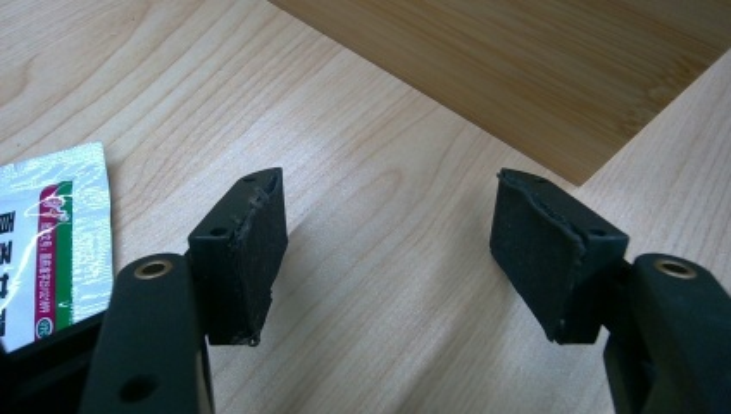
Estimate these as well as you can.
1. closer one? point (156, 345) / point (276, 314)
Point (156, 345).
2. How far away from the viewer does point (214, 375) sit in cm?
~9.0 centimeters.
3. Give the 3D distance separating the sachet at (52, 242) and point (209, 321). Measure in cm.
~6.5 centimeters.
4. Check: the sachet at (52, 242) nearer than 7 centimeters to camera? Reply YES or NO.
NO.
5. What is the distance between the camera and point (619, 273) in cm?
~6.5 centimeters.
6. How far does point (290, 69) lie from the point of view of this shot in cm?
~13.4 centimeters.
